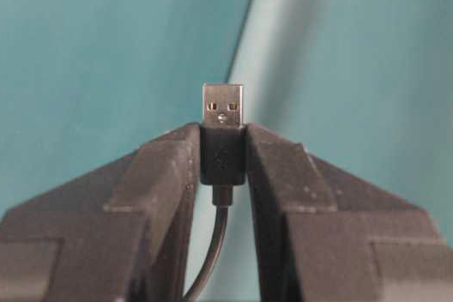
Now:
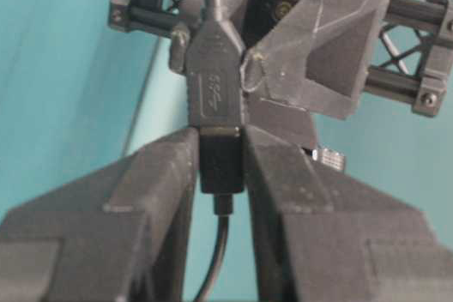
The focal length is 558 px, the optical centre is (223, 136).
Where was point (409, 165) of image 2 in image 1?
out of view
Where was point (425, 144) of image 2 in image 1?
out of view
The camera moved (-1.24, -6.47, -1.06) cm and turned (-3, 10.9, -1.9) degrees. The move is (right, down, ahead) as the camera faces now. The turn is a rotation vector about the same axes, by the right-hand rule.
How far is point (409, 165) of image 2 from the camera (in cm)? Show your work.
Same point in image 1: out of view, so can't triangulate
Depth ~ 62.8 cm
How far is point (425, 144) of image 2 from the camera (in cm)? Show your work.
Same point in image 1: out of view, so can't triangulate
Depth ~ 62.7 cm
